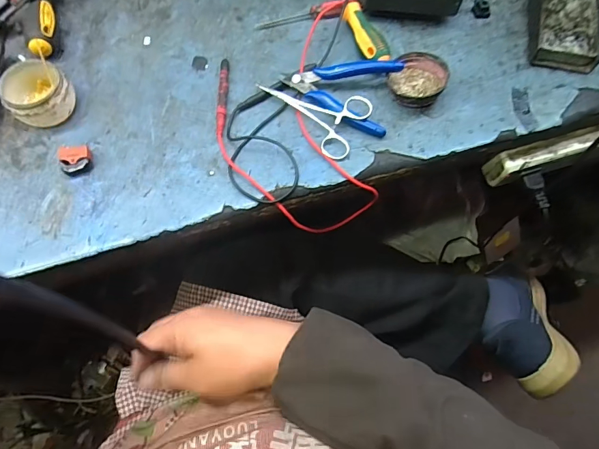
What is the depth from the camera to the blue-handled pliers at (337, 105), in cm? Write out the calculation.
Edges: (282, 80), (403, 64)
True size parallel to the image plane ≈ 12.9 cm
Size in the image = √((403 − 282)² + (80 − 64)²) = 122 px
Focal length ≈ 410 px
Distance = focal length × true size / size in the image = 410 × 12.9 / 122 = 43.4 cm
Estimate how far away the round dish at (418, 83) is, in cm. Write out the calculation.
Edges: (386, 78), (449, 78)
True size parallel to the image plane ≈ 6.6 cm
Size in the image = 449 − 386 = 63 px
Distance = focal length × true size / size in the image = 410 × 6.6 / 63 = 43.0 cm
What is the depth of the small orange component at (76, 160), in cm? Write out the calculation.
Edges: (57, 157), (92, 157)
True size parallel to the image plane ≈ 3.4 cm
Size in the image = 92 − 57 = 35 px
Distance = focal length × true size / size in the image = 410 × 3.4 / 35 = 39.8 cm
